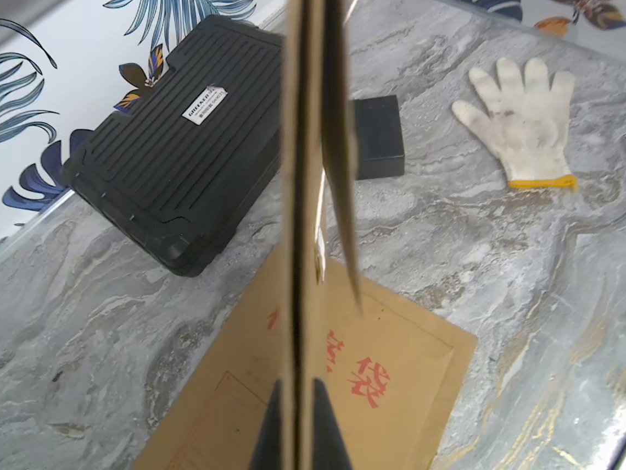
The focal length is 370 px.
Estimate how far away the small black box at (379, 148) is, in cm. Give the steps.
Actual size ≈ 10.8 cm
Edge pixels: (376, 98), (381, 177)
Size in the image = sqrt((381 - 376)^2 + (177 - 98)^2) = 79 px
Depth = focal length * actual size / size in the image = 370 * 10.8 / 79 = 50.6 cm
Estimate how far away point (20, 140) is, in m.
0.546
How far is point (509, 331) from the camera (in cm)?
39.1
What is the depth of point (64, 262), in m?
0.546
